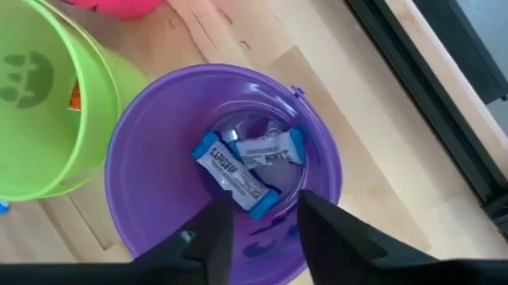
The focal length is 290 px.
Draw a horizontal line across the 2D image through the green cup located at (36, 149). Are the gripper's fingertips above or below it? below
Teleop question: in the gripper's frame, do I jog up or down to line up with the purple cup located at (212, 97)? up
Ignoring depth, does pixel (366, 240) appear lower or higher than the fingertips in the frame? lower
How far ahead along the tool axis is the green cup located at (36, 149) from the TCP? 16.3 centimeters
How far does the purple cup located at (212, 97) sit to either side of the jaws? left: 3.6 centimeters
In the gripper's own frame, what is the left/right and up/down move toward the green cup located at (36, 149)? left: 21.2 centimeters, then down: 3.4 centimeters
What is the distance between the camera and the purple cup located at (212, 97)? 22.7 centimeters
